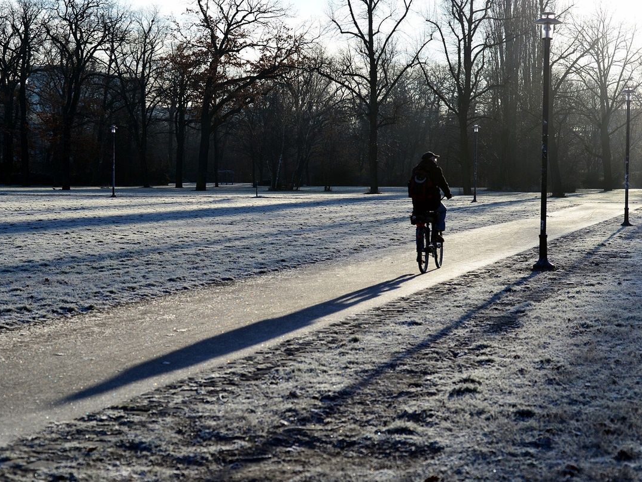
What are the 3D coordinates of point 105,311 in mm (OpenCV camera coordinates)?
(-2409, 788, 8505)

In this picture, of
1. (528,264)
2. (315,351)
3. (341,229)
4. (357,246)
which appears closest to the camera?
(315,351)

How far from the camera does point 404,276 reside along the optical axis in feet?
37.6

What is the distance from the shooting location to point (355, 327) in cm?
756

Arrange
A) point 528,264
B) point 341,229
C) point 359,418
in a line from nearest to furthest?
point 359,418 → point 528,264 → point 341,229

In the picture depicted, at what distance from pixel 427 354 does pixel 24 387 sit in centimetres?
314

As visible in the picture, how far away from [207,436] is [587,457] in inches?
81.8

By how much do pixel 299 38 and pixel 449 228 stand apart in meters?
27.0

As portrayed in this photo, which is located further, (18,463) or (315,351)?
(315,351)

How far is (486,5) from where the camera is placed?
46.6 metres

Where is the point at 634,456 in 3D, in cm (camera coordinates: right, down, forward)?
(163, 112, 395)

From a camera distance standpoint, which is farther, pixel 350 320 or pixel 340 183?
pixel 340 183

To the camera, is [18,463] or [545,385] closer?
[18,463]

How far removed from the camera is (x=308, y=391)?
17.2 feet

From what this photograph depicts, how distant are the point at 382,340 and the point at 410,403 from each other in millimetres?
1917

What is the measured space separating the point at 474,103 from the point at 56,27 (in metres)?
30.4

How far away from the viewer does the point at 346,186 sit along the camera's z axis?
7055 centimetres

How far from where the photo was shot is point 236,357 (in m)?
6.32

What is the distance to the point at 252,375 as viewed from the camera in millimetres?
5733

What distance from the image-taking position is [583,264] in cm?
1272

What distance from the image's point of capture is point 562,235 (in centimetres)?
1891

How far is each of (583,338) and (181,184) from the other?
2102 inches

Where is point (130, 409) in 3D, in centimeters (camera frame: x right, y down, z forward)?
(-123, 108, 490)
